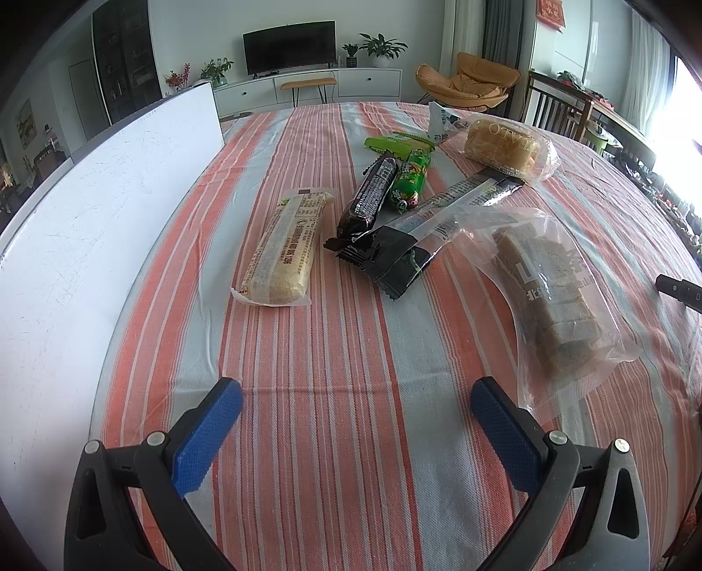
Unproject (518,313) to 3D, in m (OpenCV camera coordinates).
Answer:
(0.091, 0.006, 0.130)

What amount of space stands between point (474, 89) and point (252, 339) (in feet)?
7.229

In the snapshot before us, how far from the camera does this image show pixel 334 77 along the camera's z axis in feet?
6.013

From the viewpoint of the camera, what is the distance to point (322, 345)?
0.126m

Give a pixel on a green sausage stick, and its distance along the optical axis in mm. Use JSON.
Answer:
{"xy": [408, 185], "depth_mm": 173}

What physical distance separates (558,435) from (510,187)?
8.90 inches

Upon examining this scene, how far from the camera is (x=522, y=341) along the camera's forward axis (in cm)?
12.5

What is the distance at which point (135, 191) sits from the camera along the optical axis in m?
0.140

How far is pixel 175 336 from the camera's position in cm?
12.8

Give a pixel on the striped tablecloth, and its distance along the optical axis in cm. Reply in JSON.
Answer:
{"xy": [334, 352], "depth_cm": 12.4}

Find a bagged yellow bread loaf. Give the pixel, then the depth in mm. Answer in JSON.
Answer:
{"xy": [500, 147], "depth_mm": 207}

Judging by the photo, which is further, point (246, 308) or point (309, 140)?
point (309, 140)

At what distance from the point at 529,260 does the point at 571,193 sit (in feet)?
0.782

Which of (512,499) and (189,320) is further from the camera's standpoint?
(189,320)

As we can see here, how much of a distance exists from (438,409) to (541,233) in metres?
0.133

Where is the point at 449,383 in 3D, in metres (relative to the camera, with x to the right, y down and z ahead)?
(0.043, 0.037, 0.114)

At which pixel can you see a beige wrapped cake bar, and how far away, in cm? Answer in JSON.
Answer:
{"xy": [288, 251], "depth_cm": 14.5}

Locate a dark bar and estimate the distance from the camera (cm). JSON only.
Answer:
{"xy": [371, 198], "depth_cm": 16.2}

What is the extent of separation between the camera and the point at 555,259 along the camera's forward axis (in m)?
0.131

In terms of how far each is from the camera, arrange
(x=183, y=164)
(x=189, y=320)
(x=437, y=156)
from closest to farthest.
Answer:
(x=189, y=320) < (x=183, y=164) < (x=437, y=156)

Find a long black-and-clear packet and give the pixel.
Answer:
(421, 237)

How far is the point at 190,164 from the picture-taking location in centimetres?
21.2

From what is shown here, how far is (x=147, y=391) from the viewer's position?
10.9 centimetres
